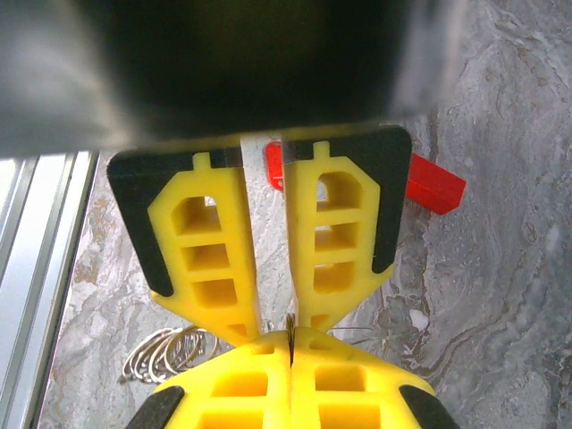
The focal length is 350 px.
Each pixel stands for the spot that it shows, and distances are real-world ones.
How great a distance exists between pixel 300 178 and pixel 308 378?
0.134 ft

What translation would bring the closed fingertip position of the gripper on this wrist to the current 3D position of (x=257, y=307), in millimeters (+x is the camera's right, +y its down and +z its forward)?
(-9, -9, 6)

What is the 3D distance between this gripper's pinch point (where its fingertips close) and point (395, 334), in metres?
0.238

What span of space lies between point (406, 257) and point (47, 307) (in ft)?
0.991

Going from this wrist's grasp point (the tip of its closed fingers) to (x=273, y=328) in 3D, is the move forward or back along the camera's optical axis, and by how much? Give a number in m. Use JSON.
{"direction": "forward", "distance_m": 0.194}

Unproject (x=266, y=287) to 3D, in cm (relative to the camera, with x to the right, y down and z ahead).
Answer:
(-1.7, 6.1, 29.6)

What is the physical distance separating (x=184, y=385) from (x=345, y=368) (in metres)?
0.032

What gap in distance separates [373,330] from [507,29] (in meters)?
0.420

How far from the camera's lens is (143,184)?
0.074 meters

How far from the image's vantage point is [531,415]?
29.9 centimetres

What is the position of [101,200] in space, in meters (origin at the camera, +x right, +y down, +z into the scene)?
(-0.158, -0.012, 0.296)

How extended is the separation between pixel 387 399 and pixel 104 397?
0.267 meters

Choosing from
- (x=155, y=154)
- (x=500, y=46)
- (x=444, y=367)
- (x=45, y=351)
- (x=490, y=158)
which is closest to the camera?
(x=155, y=154)

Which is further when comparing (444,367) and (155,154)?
(444,367)

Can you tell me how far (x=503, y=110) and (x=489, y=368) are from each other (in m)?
0.282

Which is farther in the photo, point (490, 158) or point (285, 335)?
point (490, 158)

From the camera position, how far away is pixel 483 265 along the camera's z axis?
1.098 feet

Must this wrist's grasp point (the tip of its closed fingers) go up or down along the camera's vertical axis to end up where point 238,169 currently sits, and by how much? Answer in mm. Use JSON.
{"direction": "up", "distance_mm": 45}

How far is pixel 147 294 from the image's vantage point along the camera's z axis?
10.98 inches

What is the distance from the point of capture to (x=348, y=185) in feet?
0.266

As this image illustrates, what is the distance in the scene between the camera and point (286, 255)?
0.307 meters

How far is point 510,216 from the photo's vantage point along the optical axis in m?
0.357

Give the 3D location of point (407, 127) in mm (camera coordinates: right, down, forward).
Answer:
(125, -91, 361)

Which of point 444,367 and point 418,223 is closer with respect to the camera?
point 444,367

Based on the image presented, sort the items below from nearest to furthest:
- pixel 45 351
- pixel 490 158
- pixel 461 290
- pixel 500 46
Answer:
pixel 45 351
pixel 461 290
pixel 490 158
pixel 500 46

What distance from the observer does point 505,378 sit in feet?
1.000

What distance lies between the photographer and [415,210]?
0.341 meters
